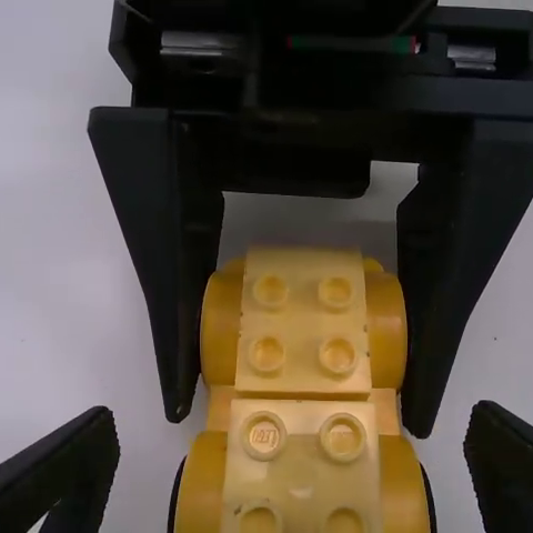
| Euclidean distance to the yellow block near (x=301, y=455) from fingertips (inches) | 0.2 |
